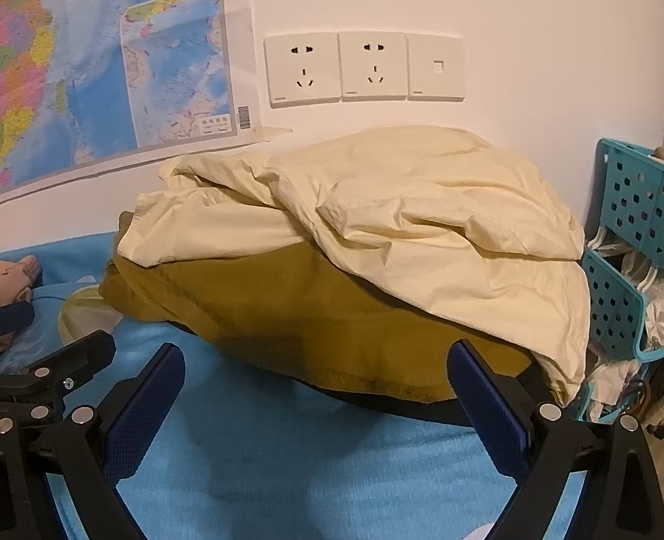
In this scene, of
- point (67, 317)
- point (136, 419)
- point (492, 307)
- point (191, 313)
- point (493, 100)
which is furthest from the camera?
point (493, 100)

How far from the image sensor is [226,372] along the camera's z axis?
272 mm

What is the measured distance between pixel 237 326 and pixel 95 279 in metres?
0.351

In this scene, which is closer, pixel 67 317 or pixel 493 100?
pixel 67 317

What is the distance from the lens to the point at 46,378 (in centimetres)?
8.4

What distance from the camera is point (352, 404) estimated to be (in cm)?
24.5

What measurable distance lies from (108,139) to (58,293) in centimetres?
23.5

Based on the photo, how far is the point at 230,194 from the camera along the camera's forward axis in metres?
0.295

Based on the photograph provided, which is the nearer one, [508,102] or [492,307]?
[492,307]

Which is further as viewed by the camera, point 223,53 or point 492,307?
point 223,53

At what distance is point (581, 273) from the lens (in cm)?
29.3

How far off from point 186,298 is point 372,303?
160 millimetres

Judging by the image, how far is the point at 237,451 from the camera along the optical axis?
21.2 cm

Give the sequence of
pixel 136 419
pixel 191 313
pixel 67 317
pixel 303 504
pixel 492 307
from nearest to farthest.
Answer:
1. pixel 136 419
2. pixel 303 504
3. pixel 492 307
4. pixel 191 313
5. pixel 67 317

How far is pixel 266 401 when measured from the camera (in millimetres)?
249

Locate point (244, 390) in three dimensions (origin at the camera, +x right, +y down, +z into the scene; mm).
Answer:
(-72, 102, 258)

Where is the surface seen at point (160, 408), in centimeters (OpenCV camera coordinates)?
(-5.1, 4.3, 8.5)

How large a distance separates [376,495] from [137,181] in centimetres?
45.5

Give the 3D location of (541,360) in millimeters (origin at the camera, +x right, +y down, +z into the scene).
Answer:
(176, 77, 229)

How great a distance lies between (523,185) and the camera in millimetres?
313

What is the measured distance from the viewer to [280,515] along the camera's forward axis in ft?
0.567

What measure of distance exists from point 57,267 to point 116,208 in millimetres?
170

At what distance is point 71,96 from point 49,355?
0.408m
